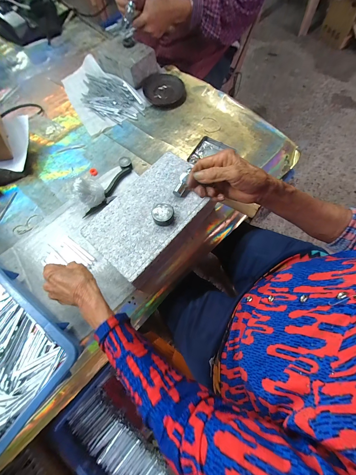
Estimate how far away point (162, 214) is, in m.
0.36
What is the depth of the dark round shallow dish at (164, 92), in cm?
60.7
